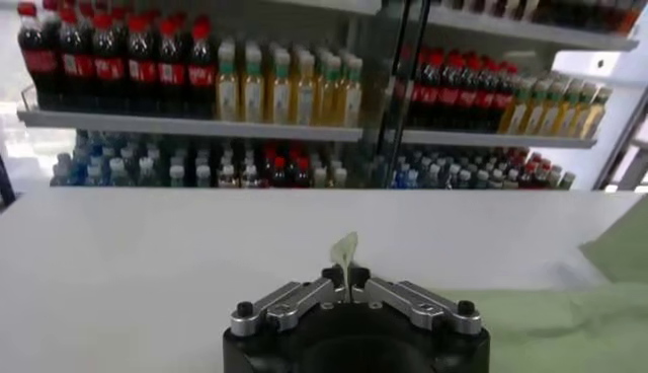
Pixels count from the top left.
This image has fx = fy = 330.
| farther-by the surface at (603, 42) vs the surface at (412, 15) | 9 inches. |
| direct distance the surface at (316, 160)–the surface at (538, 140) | 32 inches. |
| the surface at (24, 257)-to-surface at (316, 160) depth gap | 32 inches. |
